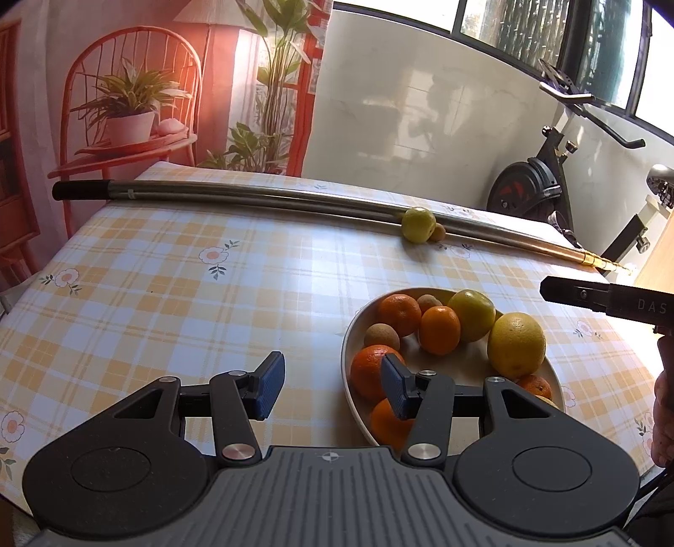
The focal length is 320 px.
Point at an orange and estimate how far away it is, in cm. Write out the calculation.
Pixel: (366, 365)
Opposite edges: (359, 394), (387, 346)
Apparent span = sqrt((387 - 359)**2 + (394 - 346)**2) = 56 px
Real span ~ 3.7 cm
Distance = focal length * real span / apparent span = 320 * 3.7 / 56 = 21.1 cm
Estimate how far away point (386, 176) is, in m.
1.512
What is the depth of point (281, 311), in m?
0.271
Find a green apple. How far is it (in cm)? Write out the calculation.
Pixel: (417, 223)
Opposite edges: (402, 217), (433, 232)
Apparent span = sqrt((433 - 402)**2 + (232 - 217)**2) = 34 px
Real span ~ 4.4 cm
Distance = focal length * real span / apparent span = 320 * 4.4 / 34 = 41.4 cm
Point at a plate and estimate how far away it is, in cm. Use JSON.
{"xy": [466, 363], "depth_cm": 25.2}
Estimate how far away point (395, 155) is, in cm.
144.3
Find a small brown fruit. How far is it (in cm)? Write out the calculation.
Pixel: (380, 333)
Opposite edges: (364, 334), (399, 338)
Apparent span = sqrt((399 - 364)**2 + (338 - 334)**2) = 35 px
Real span ~ 2.7 cm
Distance = focal length * real span / apparent span = 320 * 2.7 / 35 = 24.7 cm
